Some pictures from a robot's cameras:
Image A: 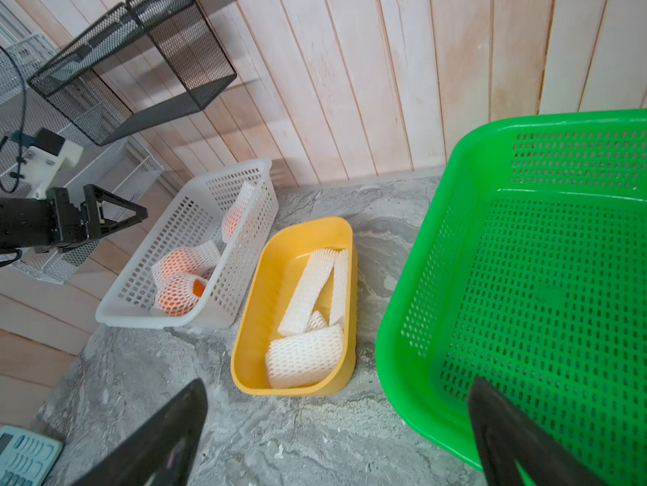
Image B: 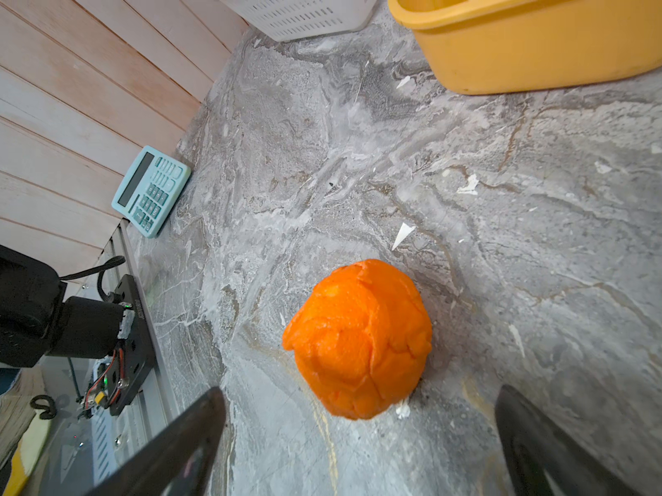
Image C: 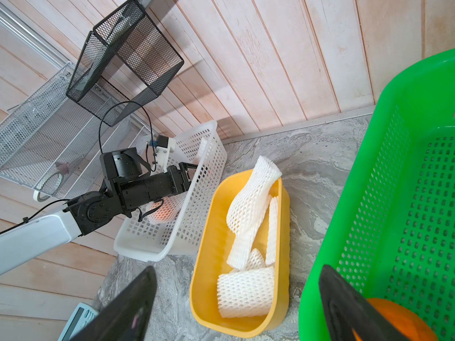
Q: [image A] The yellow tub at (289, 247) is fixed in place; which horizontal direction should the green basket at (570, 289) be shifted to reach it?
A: left
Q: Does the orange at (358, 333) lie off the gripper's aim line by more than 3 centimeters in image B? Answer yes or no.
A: no
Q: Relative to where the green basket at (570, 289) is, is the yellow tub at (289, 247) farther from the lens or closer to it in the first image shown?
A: farther
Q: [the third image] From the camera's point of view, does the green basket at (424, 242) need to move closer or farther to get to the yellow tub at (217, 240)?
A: farther
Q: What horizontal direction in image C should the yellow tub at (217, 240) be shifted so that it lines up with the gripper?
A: right
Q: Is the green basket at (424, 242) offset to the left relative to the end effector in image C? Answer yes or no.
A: no
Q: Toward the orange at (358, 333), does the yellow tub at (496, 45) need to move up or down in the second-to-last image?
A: down
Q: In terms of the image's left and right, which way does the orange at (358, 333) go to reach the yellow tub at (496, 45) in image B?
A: right
